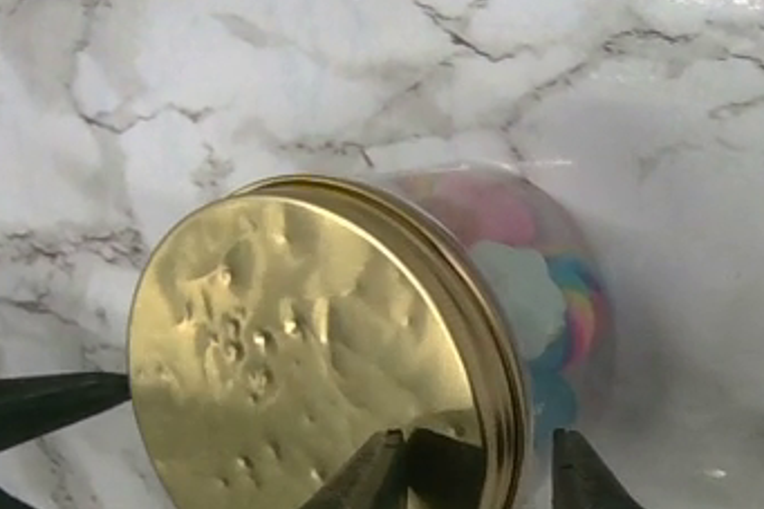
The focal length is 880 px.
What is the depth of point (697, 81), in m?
0.18
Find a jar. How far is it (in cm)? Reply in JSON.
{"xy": [317, 312], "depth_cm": 15.2}
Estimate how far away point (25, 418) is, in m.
0.19
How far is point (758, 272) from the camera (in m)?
0.18
